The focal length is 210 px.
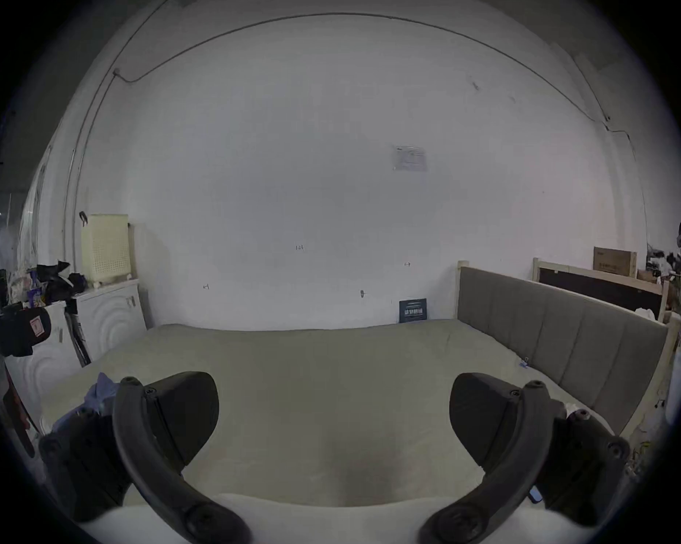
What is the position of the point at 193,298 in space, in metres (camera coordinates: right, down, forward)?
(-0.968, 0.177, 1.143)

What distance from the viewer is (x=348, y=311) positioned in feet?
3.848

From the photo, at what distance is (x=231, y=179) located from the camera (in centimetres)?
106.2

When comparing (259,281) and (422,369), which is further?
(259,281)

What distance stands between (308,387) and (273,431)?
215 mm

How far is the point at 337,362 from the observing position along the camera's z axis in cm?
78.2

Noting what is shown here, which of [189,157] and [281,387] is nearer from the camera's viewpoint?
[281,387]

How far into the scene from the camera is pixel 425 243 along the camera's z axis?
1.139m

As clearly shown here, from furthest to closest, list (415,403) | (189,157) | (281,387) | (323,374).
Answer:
(189,157) → (323,374) → (281,387) → (415,403)

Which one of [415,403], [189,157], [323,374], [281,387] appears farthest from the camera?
[189,157]

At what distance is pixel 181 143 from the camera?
99.9cm

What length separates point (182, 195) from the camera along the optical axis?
1.059m

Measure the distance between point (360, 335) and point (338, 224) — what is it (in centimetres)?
60.5

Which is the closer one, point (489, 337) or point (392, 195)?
point (489, 337)

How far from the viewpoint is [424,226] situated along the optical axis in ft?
3.696

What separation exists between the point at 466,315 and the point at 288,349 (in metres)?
0.944

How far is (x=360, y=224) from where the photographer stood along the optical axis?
44.17 inches

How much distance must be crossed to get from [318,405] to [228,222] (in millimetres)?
1074

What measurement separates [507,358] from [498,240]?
88.8cm

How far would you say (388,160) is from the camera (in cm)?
108.0

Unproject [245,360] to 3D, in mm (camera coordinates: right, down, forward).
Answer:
(-411, 382, 785)

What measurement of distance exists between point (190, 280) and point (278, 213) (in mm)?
738

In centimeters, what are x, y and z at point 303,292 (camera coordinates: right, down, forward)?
(-20.9, 11.3, 115.3)
